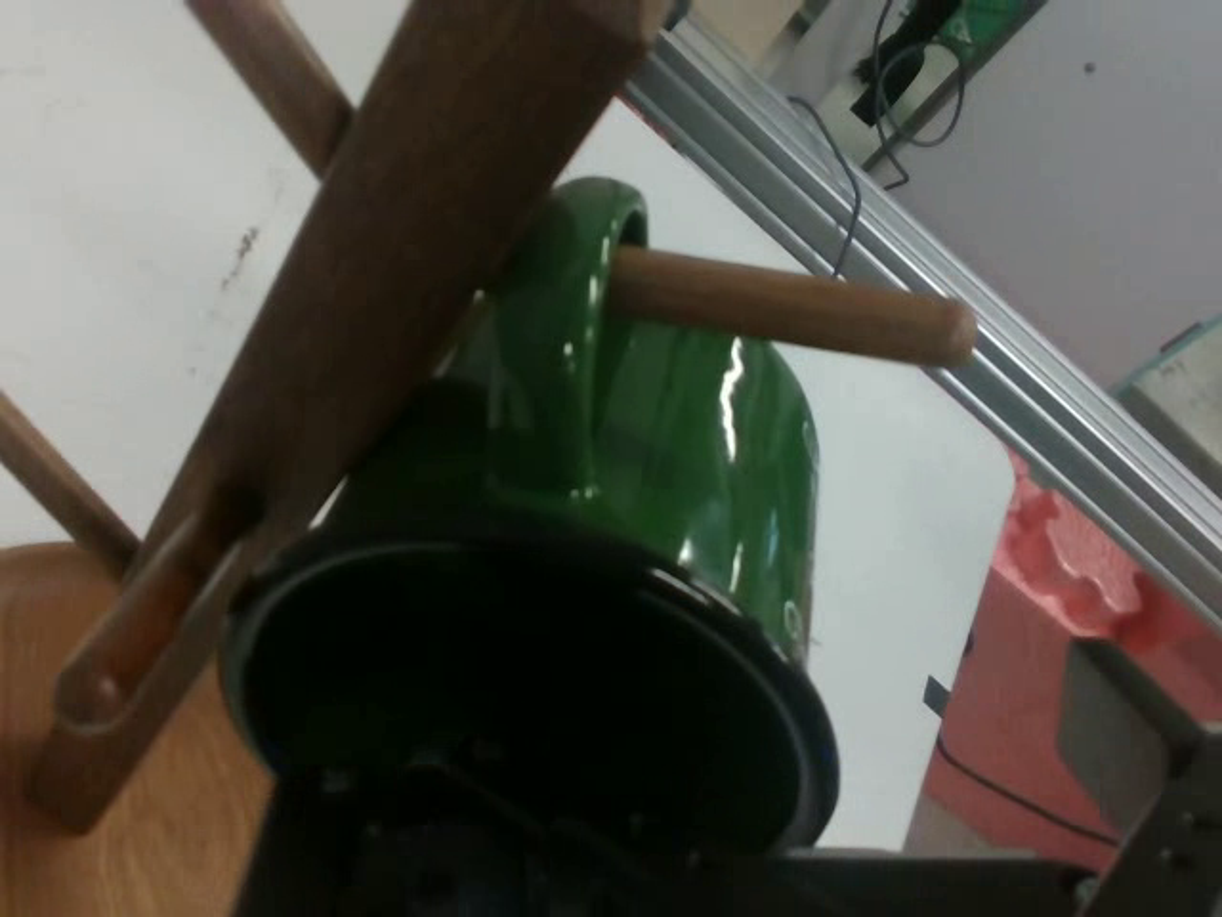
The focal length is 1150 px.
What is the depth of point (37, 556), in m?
0.366
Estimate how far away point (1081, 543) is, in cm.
112.0
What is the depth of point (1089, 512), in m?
0.973
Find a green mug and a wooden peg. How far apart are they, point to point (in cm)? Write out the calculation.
Green mug: at (705, 430), depth ≈ 16.9 cm
Wooden peg: at (793, 304), depth ≈ 15.0 cm
Difference across the image ≈ 1.9 cm
Depth difference = 16.9 - 15.0 = 1.9 cm
Total distance = sqrt(difference across the image^2 + depth difference^2) = sqrt(1.9^2 + 1.9^2) = 2.7 cm
